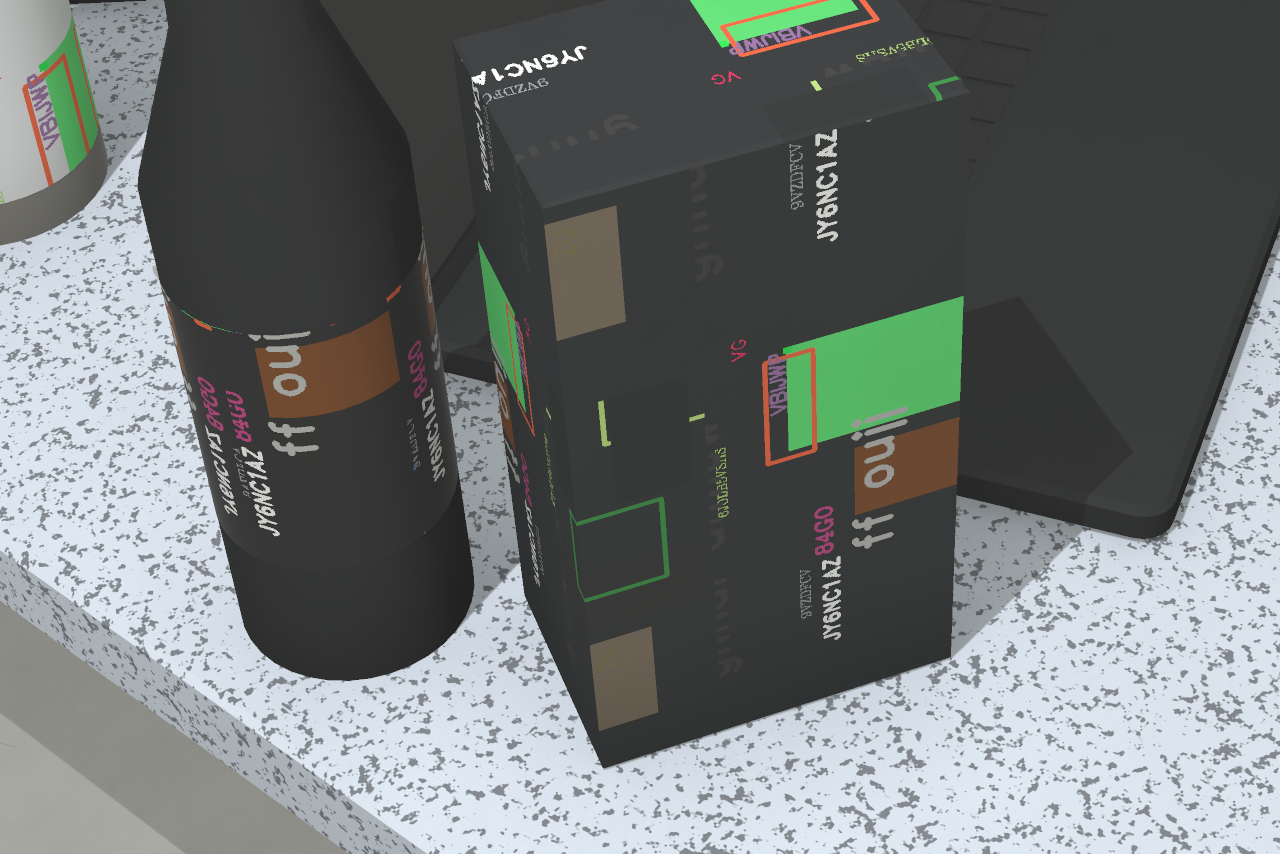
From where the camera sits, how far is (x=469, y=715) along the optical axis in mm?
641

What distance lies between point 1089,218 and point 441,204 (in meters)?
0.183

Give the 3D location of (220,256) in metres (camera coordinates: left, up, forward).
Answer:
(0.089, 0.036, 0.558)

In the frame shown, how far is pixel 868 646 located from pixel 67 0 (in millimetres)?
315

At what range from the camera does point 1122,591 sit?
2.159 ft

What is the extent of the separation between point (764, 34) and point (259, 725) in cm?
21.9

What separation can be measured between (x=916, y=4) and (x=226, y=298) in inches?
12.86

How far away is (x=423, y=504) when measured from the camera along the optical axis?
2.051 ft

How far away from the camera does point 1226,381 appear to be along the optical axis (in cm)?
71.0

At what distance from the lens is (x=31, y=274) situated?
0.773 metres

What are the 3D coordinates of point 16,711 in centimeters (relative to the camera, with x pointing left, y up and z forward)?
(38.6, -17.6, 163.2)

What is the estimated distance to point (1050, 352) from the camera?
0.705 metres

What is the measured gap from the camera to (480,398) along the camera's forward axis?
0.723m

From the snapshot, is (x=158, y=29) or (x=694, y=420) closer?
(x=694, y=420)

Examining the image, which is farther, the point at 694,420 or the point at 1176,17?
the point at 1176,17

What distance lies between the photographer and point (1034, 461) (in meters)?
0.676

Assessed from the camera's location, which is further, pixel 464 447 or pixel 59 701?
pixel 59 701
